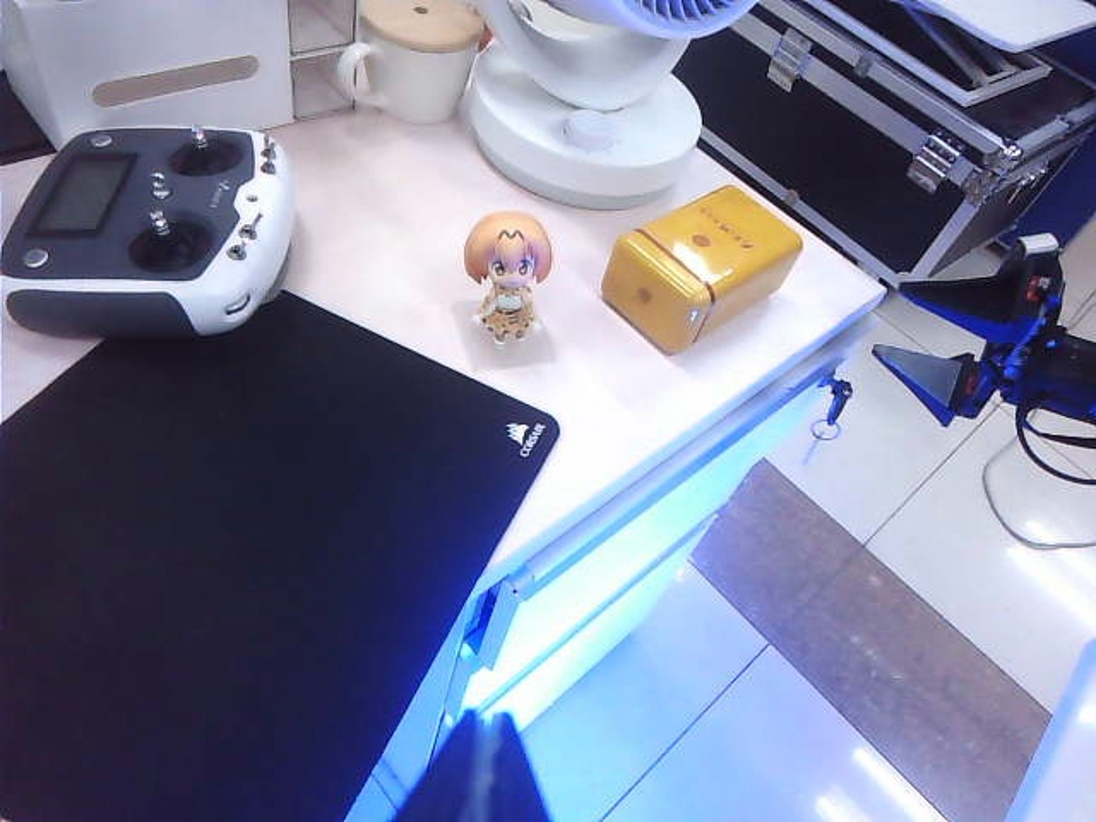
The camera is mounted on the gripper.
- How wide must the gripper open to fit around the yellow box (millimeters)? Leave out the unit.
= 89
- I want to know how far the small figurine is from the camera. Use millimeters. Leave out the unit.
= 473
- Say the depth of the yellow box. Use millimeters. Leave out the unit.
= 545
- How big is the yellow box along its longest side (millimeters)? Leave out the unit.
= 145
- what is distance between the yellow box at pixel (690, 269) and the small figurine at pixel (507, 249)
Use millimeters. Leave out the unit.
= 143
